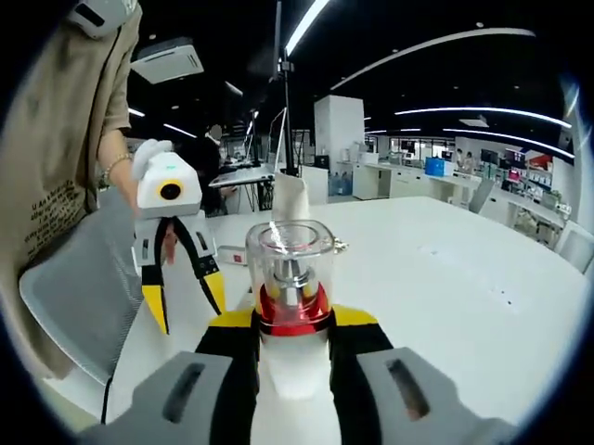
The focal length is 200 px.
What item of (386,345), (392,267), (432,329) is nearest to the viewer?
(386,345)

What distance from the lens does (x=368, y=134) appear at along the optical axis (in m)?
5.131

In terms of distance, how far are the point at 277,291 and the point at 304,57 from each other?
3835 mm

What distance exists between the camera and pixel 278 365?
10.0 cm

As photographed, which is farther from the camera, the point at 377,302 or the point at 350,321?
the point at 377,302

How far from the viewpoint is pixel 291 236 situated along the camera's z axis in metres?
0.094

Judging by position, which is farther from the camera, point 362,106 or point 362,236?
point 362,106

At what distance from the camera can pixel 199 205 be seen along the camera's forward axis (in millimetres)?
205

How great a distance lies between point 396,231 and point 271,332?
1.670ft

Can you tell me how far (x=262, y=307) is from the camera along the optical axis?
0.090 m

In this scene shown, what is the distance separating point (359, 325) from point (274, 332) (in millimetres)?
42

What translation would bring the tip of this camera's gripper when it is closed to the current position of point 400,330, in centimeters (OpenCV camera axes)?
(12.3, 8.2, 6.6)

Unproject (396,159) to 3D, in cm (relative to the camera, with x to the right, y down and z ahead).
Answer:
(250.0, -153.1, 414.4)

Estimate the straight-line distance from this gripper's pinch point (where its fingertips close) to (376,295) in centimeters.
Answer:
18.9

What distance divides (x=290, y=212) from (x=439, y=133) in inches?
248.98

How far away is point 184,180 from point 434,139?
6391mm

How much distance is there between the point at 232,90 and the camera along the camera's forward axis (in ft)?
4.253

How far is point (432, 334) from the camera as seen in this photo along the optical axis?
17.3 centimetres

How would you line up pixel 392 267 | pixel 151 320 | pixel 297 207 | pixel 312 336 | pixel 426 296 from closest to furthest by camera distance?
1. pixel 312 336
2. pixel 297 207
3. pixel 151 320
4. pixel 426 296
5. pixel 392 267

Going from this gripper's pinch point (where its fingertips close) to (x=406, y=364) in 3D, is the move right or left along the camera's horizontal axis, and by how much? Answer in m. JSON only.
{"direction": "right", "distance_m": 0.029}

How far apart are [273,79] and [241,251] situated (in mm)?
471

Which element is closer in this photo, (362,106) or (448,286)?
(448,286)

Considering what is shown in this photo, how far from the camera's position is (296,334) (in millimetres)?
85

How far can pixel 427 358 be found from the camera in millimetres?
142

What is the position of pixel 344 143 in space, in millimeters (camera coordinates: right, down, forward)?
(1197, -1893, 4291)

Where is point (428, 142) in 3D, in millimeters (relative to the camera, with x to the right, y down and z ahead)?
(3944, -2366, 4415)

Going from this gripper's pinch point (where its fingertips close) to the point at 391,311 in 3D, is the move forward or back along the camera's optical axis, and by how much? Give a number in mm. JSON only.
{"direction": "forward", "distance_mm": 100}
